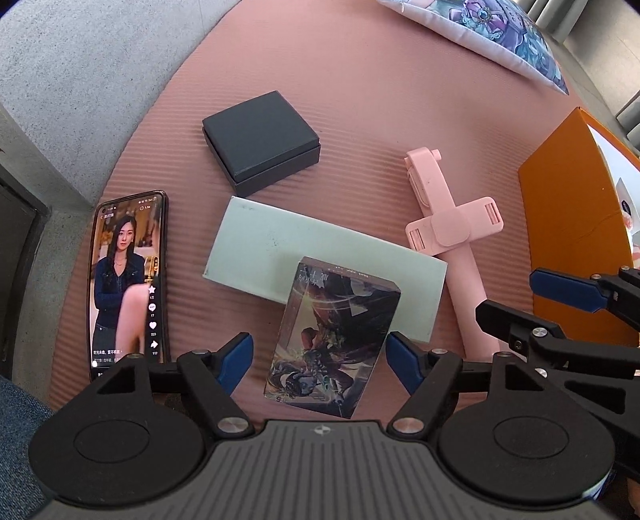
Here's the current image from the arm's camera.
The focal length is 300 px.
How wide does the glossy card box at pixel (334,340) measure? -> 52 mm.
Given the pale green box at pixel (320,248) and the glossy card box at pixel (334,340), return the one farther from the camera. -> The pale green box.
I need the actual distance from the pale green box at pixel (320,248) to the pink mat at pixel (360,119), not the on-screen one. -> 165 mm.
